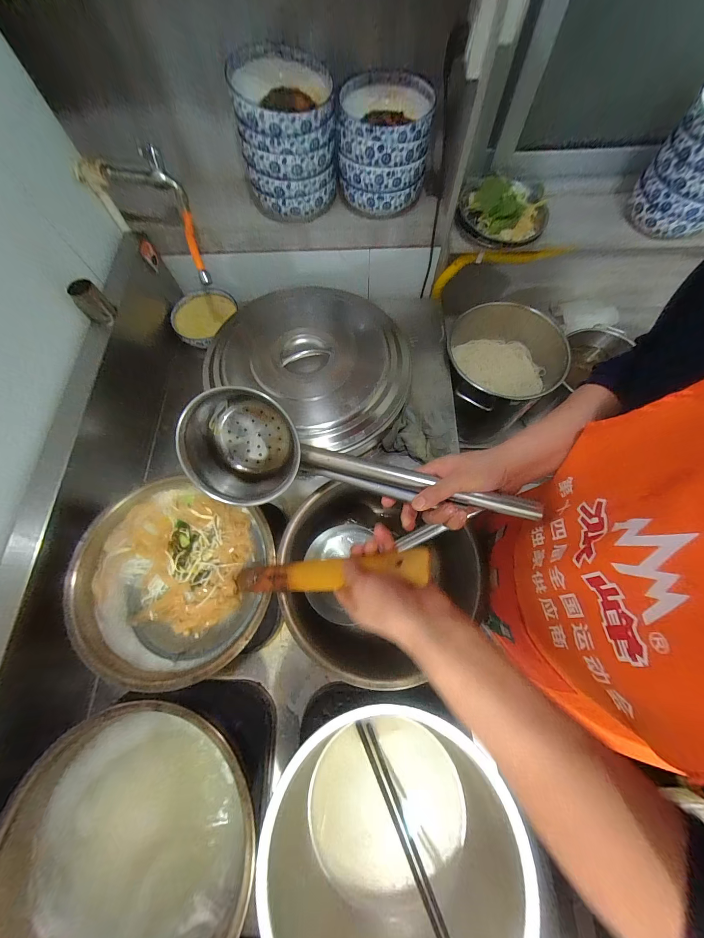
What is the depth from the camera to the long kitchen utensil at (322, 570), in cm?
42.1
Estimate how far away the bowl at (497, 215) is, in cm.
76.6
